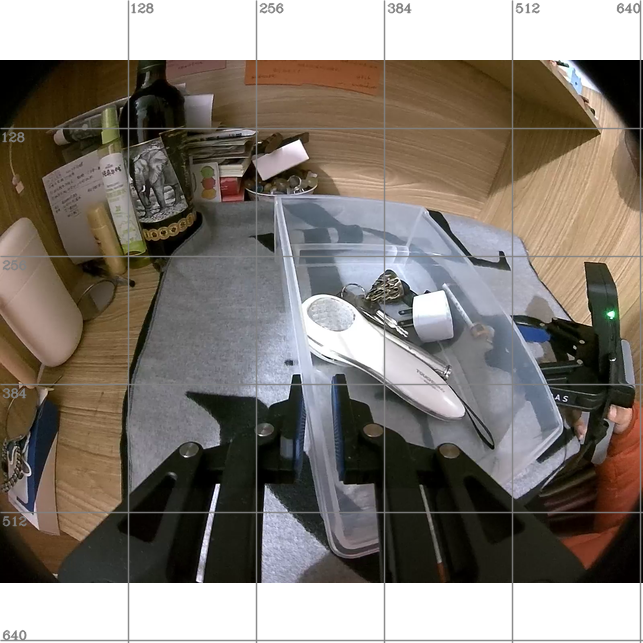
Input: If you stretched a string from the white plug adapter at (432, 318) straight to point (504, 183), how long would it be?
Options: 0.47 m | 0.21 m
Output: 0.47 m
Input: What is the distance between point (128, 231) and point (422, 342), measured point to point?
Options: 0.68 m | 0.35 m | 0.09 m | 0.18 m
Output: 0.35 m
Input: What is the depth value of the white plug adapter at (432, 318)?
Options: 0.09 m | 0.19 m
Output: 0.19 m
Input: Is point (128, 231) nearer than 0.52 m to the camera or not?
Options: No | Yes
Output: Yes
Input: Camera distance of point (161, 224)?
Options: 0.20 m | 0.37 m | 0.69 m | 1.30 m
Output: 0.20 m
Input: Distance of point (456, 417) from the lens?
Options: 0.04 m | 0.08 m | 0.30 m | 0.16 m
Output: 0.16 m
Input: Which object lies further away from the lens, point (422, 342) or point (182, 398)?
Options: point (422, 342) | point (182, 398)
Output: point (422, 342)
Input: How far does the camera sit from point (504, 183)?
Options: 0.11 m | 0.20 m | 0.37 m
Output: 0.37 m
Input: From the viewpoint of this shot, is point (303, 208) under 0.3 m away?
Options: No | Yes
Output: Yes
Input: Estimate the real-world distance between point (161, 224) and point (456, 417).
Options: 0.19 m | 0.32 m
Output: 0.32 m
